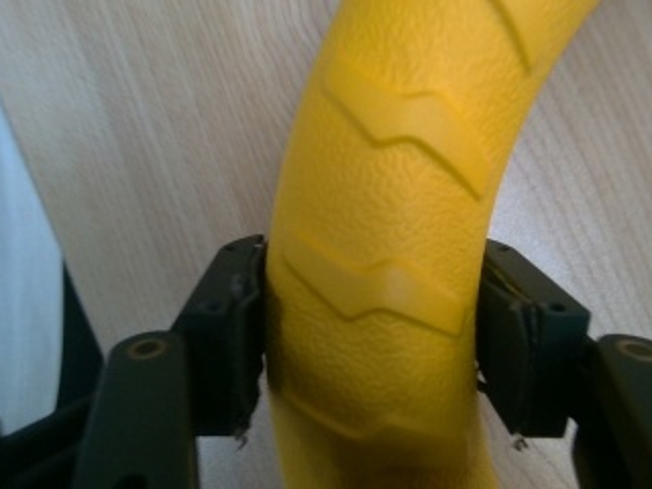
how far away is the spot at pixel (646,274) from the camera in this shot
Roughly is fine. 109 millimeters
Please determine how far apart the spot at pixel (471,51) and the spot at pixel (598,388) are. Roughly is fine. 52 millimeters
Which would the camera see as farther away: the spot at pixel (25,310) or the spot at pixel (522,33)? The spot at pixel (25,310)
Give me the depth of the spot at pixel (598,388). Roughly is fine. 63 millimeters
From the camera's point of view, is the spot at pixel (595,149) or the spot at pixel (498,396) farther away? The spot at pixel (595,149)
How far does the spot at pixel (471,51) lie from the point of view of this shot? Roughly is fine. 63 millimeters
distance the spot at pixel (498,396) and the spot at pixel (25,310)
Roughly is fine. 162 millimeters
